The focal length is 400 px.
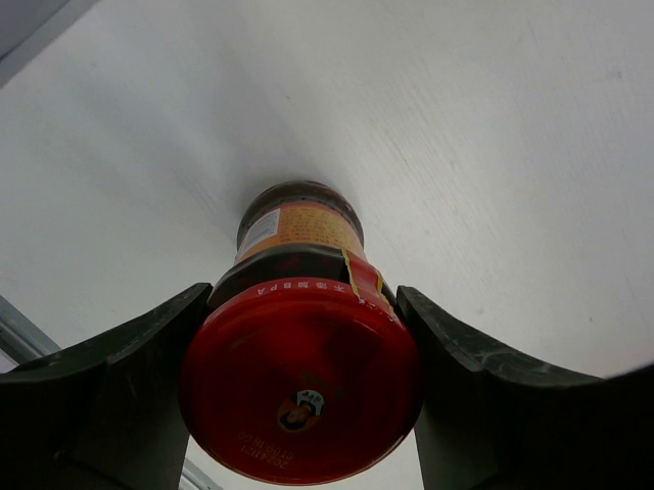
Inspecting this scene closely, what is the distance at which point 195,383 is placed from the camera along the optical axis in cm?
9.8

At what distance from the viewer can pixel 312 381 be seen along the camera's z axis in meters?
0.10

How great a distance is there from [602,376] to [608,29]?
0.726 ft

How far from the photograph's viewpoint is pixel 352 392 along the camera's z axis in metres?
0.10

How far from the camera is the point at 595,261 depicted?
0.24m

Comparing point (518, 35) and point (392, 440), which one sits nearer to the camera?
point (392, 440)

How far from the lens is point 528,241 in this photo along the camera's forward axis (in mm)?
237

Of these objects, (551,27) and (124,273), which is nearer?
(551,27)

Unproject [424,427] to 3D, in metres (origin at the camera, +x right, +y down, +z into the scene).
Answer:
(0.029, 0.049, 0.110)

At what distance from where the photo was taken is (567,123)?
210 millimetres

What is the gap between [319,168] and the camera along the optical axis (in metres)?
0.22

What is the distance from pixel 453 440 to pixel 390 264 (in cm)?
15.8

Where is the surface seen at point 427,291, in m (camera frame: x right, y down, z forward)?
(0.067, 0.026, 0.248)

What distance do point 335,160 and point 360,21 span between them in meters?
0.07

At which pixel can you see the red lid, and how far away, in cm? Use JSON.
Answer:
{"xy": [301, 398], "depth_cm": 10.1}

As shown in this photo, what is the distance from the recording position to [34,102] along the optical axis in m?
0.20

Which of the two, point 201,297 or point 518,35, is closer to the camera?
point 201,297

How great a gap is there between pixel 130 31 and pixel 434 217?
0.599 ft
